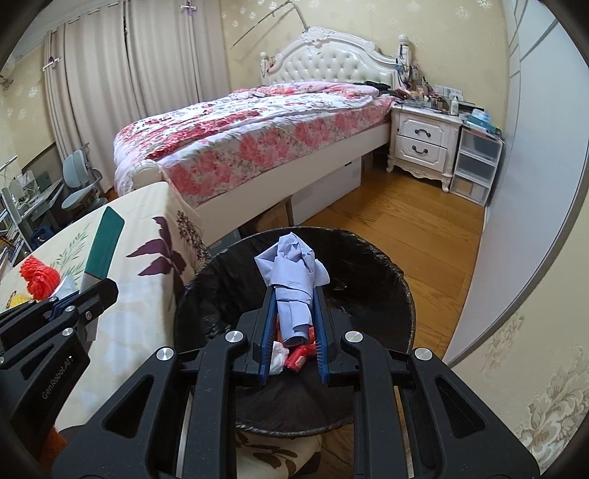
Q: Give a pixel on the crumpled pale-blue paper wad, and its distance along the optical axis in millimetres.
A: (x=291, y=258), 126 mm
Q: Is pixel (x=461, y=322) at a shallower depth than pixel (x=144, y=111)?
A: Yes
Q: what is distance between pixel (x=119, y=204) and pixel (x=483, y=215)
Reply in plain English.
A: The distance separating pixel (x=119, y=204) and pixel (x=483, y=215) is roughly 1840 mm.
